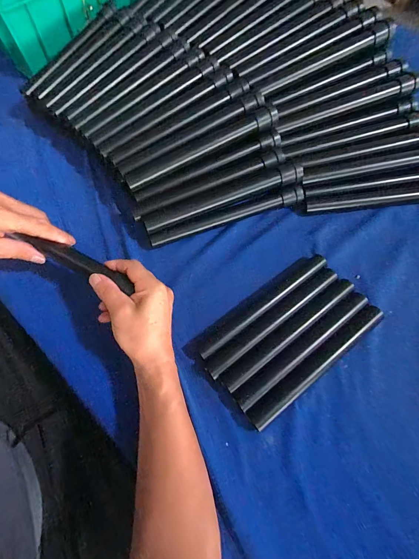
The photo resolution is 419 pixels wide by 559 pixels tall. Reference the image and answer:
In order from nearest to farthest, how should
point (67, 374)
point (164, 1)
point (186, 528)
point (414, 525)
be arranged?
1. point (186, 528)
2. point (414, 525)
3. point (67, 374)
4. point (164, 1)

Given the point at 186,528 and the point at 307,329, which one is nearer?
the point at 186,528

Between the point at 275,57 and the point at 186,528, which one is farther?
the point at 275,57

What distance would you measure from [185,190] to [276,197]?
0.461ft

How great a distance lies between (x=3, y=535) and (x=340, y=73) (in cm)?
72.7

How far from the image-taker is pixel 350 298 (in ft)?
1.296

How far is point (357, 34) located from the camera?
0.473 metres

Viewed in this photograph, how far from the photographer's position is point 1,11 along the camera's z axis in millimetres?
488

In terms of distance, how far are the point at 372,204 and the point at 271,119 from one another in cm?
20.4

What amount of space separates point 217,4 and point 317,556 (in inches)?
32.72

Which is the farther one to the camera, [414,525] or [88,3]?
[88,3]

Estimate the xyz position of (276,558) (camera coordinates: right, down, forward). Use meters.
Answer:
(0.072, 0.300, 0.317)

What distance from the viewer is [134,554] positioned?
0.874ft

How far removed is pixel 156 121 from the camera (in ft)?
1.498

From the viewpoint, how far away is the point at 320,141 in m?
0.480

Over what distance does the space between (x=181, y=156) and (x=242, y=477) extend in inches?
17.37

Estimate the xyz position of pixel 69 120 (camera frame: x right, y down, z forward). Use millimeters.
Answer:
(-228, -258, 477)

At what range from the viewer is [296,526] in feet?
1.116

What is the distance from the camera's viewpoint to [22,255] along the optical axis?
35.5cm

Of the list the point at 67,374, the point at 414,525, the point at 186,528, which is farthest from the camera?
the point at 67,374

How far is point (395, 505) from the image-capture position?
0.332m

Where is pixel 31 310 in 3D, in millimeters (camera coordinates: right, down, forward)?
(-260, 45, 431)

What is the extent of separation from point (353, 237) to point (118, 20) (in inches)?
22.08
